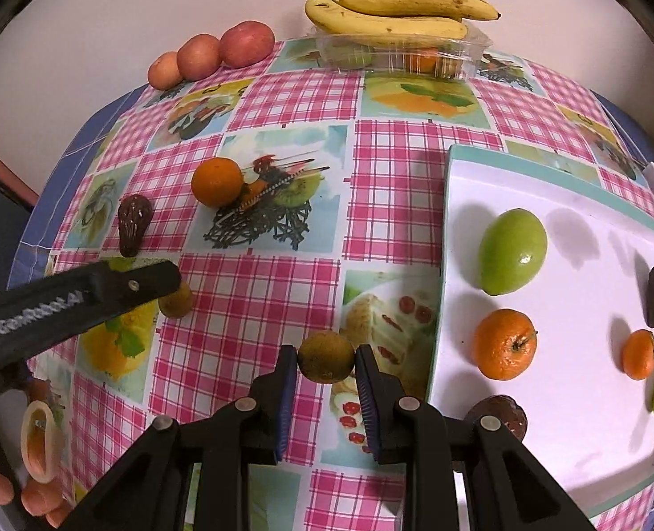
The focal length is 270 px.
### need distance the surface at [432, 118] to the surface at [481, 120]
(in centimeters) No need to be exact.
5

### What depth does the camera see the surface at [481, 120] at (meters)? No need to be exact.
0.19

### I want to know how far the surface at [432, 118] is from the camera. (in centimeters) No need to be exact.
19

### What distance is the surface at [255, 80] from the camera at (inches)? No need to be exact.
11

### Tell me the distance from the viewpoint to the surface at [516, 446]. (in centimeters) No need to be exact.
5

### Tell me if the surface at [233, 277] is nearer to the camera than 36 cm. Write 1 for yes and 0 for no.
1

